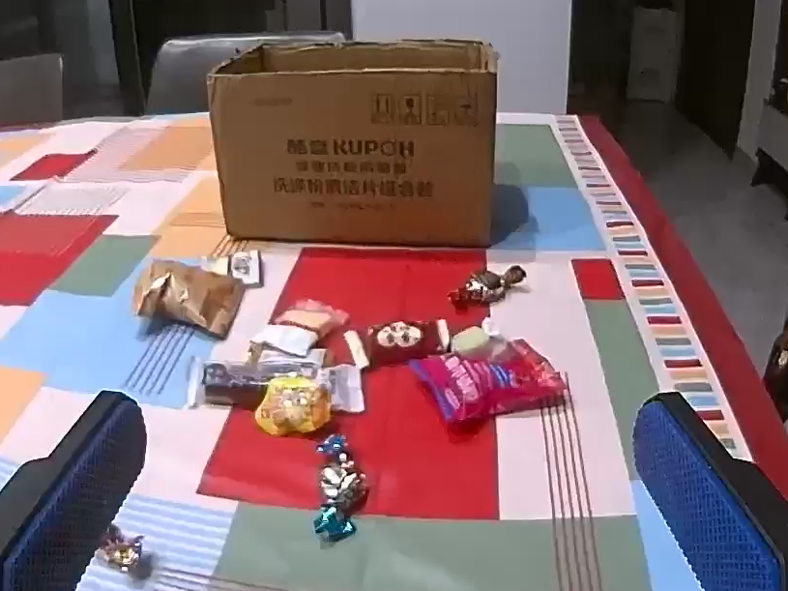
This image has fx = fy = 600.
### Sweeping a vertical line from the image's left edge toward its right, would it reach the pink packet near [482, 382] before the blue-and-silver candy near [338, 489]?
No

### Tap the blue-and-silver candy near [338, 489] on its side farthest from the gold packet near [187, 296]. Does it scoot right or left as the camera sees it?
Left

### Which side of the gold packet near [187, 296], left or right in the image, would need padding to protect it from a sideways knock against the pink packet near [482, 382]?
Right

